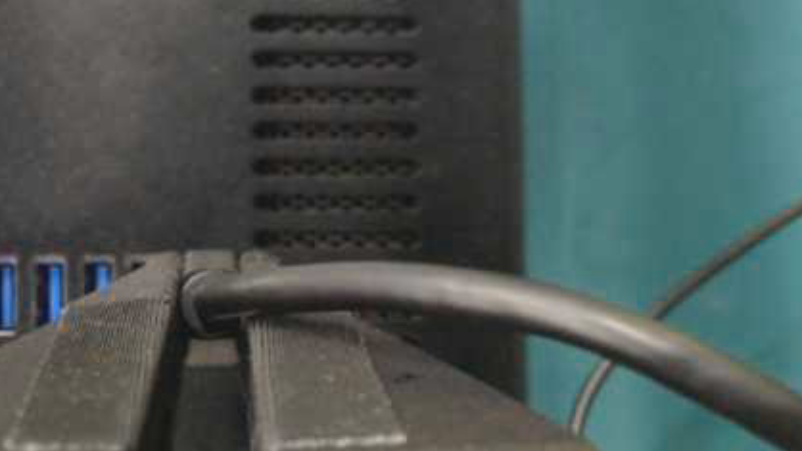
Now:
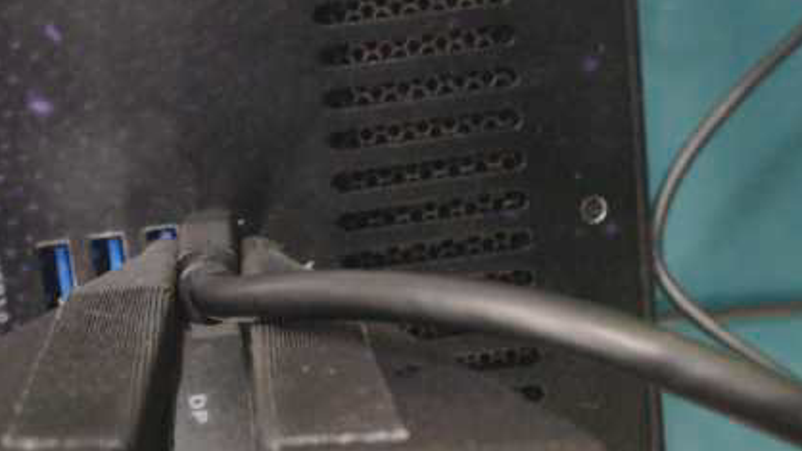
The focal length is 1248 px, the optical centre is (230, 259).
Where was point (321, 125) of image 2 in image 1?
[248, 188]
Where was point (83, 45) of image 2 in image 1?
[54, 92]
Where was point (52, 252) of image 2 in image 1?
[0, 268]
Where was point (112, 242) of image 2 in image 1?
[53, 267]
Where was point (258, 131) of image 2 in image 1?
[193, 185]
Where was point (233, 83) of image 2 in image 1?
[177, 141]
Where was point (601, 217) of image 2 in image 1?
hidden
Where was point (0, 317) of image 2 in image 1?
out of view
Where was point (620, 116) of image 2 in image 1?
[505, 215]
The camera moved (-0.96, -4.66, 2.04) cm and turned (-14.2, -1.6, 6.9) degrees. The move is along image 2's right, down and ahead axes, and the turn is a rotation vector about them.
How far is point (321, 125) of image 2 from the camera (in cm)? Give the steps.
Same point in image 1: (248, 188)
Lens distortion: small
Without the rotation = (248, 188) rotated by (14.2, 1.6, -6.9) degrees = (256, -137)
Shift in y = -137 - 125 = -262 px
Pixels from centre = -137 - 259 = -396 px
Depth = (focal length * move down - pixels from centre * move ahead) / shift = (1248 * (-4.66) - (-396) * 2.04) / (-262) = (-5815.68 - (-807.84)) / (-262) = -5007.84 / (-262) = 19.1 cm
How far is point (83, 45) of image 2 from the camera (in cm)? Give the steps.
Same point in image 1: (54, 92)
Lens distortion: small
Without the rotation = (54, 92) rotated by (14.2, 1.6, -6.9) degrees = (40, -216)
Shift in y = -216 - 45 = -261 px
Pixels from centre = -216 - 259 = -475 px
Depth = (focal length * move down - pixels from centre * move ahead) / shift = (1248 * (-4.66) - (-475) * 2.04) / (-261) = (-5815.68 - (-969)) / (-261) = -4846.68 / (-261) = 18.6 cm
